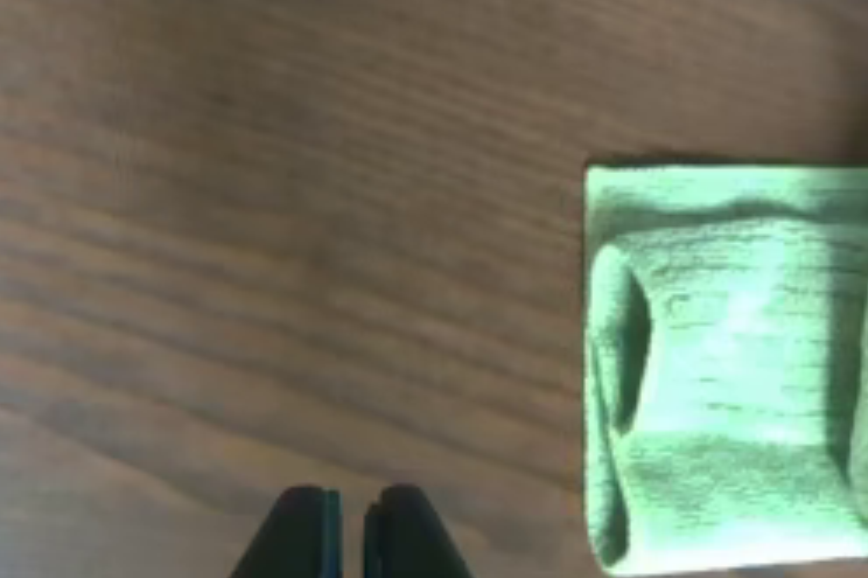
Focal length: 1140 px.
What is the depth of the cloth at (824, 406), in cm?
36.6
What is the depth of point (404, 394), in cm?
32.6
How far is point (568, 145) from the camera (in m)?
0.356
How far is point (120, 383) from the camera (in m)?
0.301
